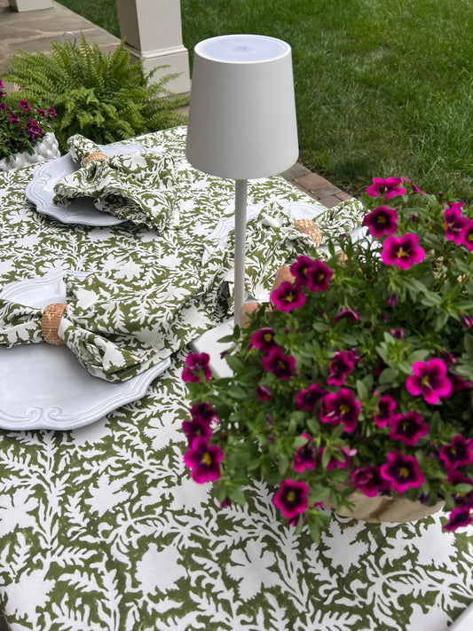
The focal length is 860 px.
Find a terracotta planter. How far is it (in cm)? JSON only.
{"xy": [385, 508], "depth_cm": 91.7}
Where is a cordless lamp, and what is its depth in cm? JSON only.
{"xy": [241, 120], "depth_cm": 97.4}
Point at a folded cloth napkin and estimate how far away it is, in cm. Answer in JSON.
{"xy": [122, 184], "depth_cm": 144.5}
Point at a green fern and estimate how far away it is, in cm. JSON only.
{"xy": [96, 91], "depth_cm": 219.2}
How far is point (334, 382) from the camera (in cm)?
85.7
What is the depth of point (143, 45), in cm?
266.8
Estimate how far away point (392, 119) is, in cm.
242.9
